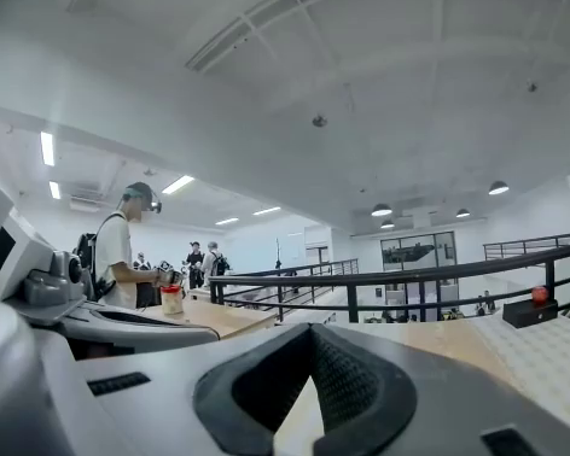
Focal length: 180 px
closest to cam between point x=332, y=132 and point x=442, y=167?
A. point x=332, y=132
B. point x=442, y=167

A

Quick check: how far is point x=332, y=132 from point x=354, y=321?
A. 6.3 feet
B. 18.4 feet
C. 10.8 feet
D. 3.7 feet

C

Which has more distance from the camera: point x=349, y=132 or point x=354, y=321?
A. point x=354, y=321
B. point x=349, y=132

B

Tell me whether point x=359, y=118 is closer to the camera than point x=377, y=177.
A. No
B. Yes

B

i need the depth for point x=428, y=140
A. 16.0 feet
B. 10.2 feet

B

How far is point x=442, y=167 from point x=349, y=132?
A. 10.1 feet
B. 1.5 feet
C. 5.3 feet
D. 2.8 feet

A

